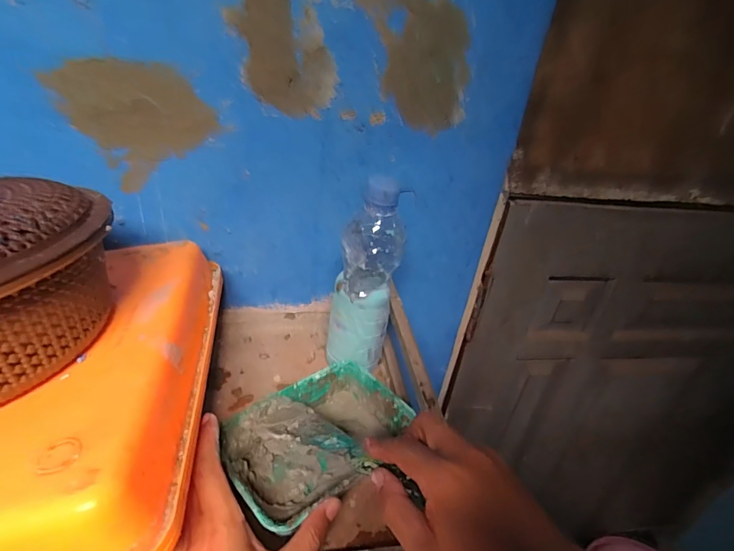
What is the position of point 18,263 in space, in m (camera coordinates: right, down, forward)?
(-0.198, -0.007, 0.240)

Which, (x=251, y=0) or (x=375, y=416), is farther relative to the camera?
(x=375, y=416)

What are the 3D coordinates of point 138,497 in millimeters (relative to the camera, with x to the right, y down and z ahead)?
(-124, 121, 230)

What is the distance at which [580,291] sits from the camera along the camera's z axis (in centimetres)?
67.0

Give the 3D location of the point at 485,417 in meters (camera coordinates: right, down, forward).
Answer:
(0.221, 0.265, 0.791)

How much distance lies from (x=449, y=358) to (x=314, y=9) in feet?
1.652

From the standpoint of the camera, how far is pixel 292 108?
436 millimetres

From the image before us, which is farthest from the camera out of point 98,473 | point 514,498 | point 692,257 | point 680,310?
point 680,310

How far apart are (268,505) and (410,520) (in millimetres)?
146

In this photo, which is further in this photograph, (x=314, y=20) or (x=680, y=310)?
(x=680, y=310)

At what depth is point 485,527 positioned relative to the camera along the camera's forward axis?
0.753 feet

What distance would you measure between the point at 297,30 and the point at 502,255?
0.391 meters

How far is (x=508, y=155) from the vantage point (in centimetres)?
50.1

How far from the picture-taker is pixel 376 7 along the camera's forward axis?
0.398 m

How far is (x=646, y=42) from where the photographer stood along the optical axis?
47.4 centimetres

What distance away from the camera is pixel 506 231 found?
589mm

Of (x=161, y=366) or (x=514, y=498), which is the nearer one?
(x=514, y=498)

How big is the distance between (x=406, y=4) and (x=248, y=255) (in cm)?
31.8

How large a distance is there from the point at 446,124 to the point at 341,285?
0.701 ft

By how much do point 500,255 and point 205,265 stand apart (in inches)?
15.59

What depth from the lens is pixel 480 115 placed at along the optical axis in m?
0.468

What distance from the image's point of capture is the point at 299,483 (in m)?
0.378

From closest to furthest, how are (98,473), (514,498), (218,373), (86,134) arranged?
1. (98,473)
2. (514,498)
3. (86,134)
4. (218,373)
